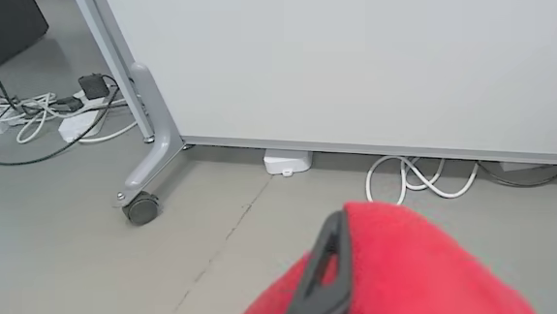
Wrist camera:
### From the camera's point of view, how much farther is the surface at 181,158 than the surface at 202,225? (in m) Answer in a sentence.
My estimate is 0.21 m.

### From the camera's point of view, how much farther is the surface at 115,187 than the surface at 383,86? (in m) Answer in a sentence.
My estimate is 0.32 m.

### From the camera's point of view, how much farther is the surface at 128,25 than the surface at 386,14? (in m) Answer in a sentence.
My estimate is 0.22 m.

### Tell me the distance from the viewpoint to the surface at 215,141. (in m) Answer in a sentence.
I'd say 1.00 m.

### What's the spatial distance between the surface at 128,25 and the surface at 202,225? (in m) Tell me briefly.
0.38 m

### Please compute the straight-line distance between the surface at 383,86 and the surface at 115,187. (in m) Answer in a sentence.
That's roughly 0.63 m.

